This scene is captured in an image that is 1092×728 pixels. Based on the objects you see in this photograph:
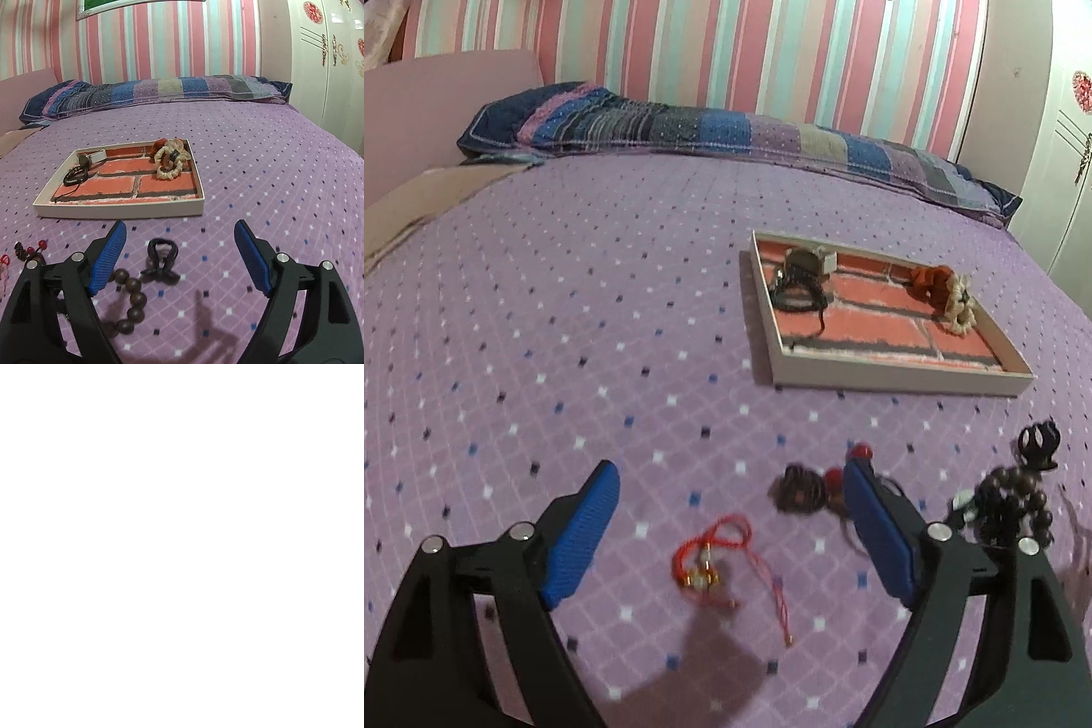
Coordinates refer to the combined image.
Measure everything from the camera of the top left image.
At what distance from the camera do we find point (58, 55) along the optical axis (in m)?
1.19

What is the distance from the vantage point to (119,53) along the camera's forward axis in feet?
4.28

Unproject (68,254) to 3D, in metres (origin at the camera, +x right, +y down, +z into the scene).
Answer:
(-0.173, 0.112, 0.207)

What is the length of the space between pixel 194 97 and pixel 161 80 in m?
0.30

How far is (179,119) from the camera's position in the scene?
70.0 centimetres

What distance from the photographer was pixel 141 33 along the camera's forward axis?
3.888ft

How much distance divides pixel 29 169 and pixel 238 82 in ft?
4.43

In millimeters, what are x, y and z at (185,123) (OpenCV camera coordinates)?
(14, -228, 648)

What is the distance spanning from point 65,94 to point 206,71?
1.35 meters

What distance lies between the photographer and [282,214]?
26.2cm

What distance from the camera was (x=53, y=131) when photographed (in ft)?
2.49

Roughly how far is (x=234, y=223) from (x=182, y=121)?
1.731ft

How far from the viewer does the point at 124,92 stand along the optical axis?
1.01 m

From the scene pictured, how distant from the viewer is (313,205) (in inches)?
10.57

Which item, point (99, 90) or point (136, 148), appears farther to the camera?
point (99, 90)

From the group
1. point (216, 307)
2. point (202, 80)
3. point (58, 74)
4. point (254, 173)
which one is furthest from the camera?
point (58, 74)

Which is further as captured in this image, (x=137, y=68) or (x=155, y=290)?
(x=137, y=68)
